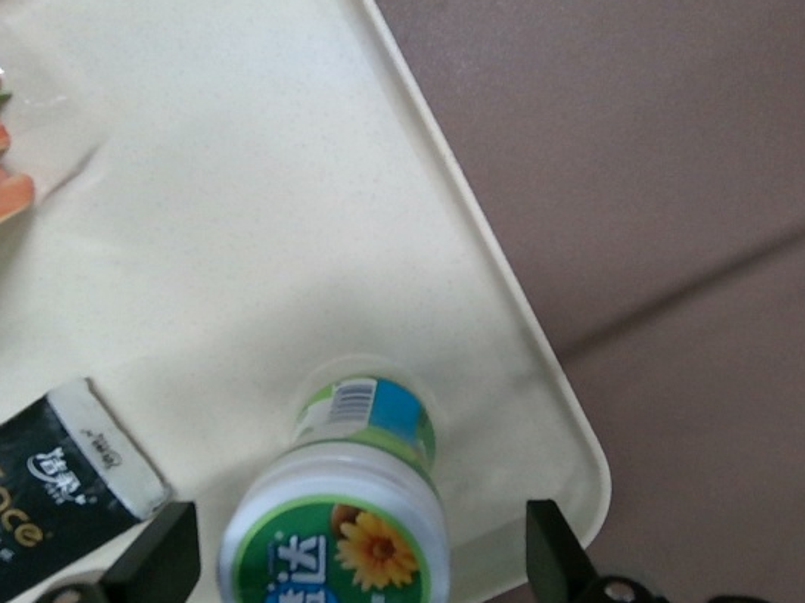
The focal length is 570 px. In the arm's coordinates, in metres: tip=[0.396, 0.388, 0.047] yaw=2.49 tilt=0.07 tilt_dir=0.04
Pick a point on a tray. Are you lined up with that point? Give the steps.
Tray: pixel (221, 252)
Going straight down, the gripper lands at: (367, 507)
Gap right in the picture ≈ -0.055 m
Gap up in the picture ≈ 0.067 m
Picture right, in the arm's axes = (cos(yaw), sin(yaw)) = (cos(2.49), sin(2.49)) = (-0.795, 0.606)
Picture up, in the arm's axes = (-sin(yaw), cos(yaw)) = (-0.606, -0.795)
Move = gap right × picture right + gap up × picture up = -0.055 × (-0.795, 0.606) + 0.067 × (-0.606, -0.795) = (0.003, -0.087) m
Target = tip + move = (0.396, 0.388) + (0.003, -0.087) = (0.399, 0.301) m
Length of the move = √(0.003² + (-0.087)²) = 0.087 m
Lined up (within 0.02 m)? 0.087 ≥ 0.02, so no
